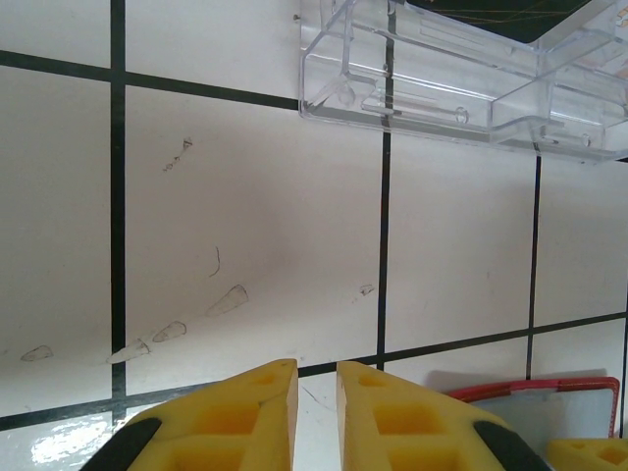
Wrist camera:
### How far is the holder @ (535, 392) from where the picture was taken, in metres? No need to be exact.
0.21

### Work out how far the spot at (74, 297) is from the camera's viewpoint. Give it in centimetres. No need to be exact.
11

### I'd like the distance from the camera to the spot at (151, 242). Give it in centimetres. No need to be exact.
12

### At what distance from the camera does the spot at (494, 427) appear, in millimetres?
61

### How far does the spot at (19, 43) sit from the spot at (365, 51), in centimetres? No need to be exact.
11

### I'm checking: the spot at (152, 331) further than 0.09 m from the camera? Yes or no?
Yes.

